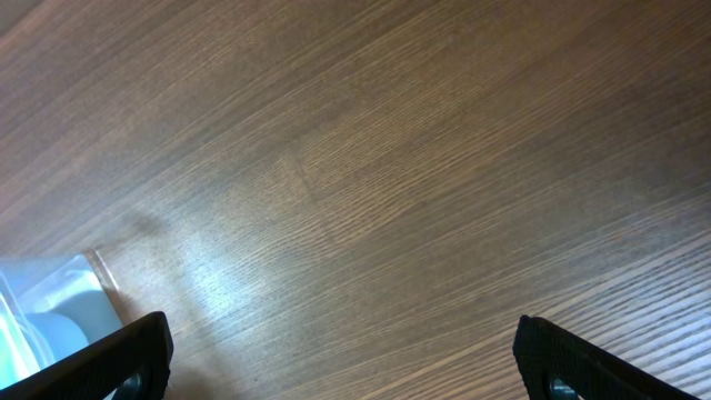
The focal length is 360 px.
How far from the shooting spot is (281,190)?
0.326m

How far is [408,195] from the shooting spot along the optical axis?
0.303 meters

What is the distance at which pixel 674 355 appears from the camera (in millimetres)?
263

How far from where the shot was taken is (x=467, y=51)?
0.968 feet

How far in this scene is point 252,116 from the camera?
333mm

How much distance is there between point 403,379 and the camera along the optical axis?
30.2 cm

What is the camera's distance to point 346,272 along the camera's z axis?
0.313 meters

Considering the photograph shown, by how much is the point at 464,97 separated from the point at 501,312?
0.177 m

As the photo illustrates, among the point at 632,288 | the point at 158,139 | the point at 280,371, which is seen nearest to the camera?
the point at 632,288

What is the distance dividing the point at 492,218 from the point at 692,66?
0.180 m

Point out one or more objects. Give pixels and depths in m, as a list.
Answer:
- container (50, 300): 0.372 m

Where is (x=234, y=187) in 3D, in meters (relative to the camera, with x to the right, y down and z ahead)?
(-0.109, -0.011, 0.336)

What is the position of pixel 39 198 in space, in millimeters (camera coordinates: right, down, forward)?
(-334, 0, 381)

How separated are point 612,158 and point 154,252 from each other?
40.9 centimetres

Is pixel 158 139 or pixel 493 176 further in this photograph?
pixel 158 139

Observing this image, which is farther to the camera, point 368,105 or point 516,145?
point 368,105

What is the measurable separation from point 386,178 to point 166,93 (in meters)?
0.232

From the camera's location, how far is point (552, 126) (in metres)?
0.281
